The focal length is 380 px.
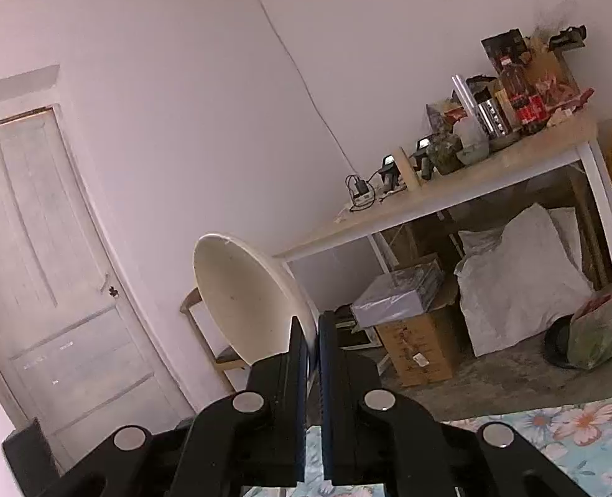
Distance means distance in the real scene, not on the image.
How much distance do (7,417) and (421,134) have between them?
8.419 ft

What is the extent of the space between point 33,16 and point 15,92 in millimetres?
508

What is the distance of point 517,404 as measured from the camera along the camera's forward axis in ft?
3.232

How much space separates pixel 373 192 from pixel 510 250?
0.677 m

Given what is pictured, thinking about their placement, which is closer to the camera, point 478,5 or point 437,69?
point 478,5

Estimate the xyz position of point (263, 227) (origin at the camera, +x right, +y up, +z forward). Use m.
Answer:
(-0.237, 0.117, 2.120)

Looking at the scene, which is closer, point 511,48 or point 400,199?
point 400,199

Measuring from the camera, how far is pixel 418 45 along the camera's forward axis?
1930mm

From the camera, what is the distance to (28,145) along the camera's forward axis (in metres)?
1.559

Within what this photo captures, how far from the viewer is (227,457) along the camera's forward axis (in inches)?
2.40

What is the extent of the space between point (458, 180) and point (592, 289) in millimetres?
783

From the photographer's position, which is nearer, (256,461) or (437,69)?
(256,461)

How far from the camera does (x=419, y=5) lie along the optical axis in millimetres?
1816

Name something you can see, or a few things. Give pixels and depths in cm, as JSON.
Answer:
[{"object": "big white ladle-like spoon", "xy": [245, 290], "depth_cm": 15.0}]

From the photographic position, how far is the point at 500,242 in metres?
1.319

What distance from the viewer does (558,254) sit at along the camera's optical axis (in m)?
1.196

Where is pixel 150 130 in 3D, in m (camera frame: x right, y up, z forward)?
(-0.826, 0.622, 1.850)

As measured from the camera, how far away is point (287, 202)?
2263 mm
